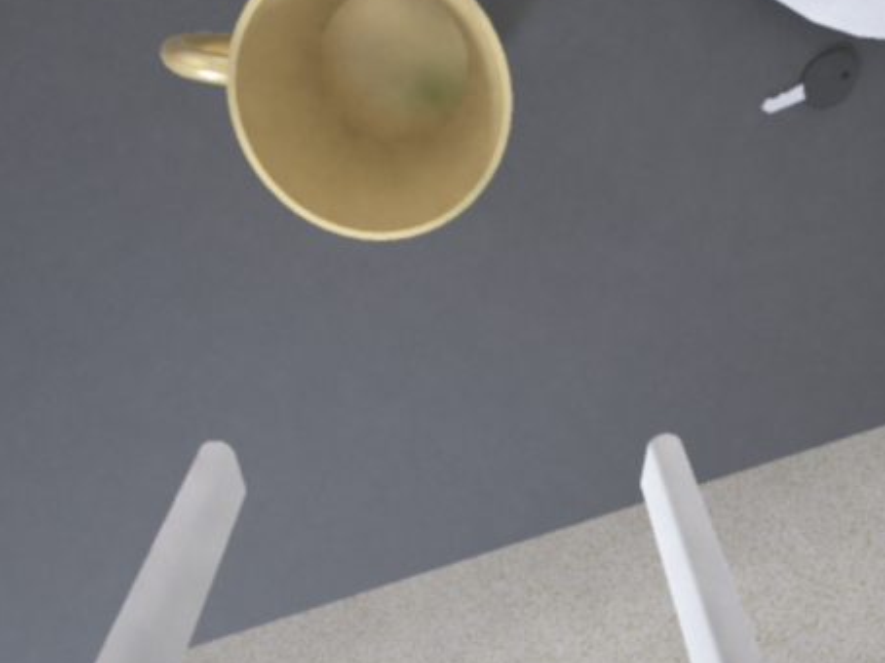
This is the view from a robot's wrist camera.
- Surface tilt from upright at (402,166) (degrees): 5 deg
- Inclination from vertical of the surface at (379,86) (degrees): 90 deg
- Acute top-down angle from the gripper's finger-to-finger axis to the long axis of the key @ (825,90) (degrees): 22 deg
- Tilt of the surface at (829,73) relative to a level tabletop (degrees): 0 deg
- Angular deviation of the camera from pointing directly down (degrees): 28 deg
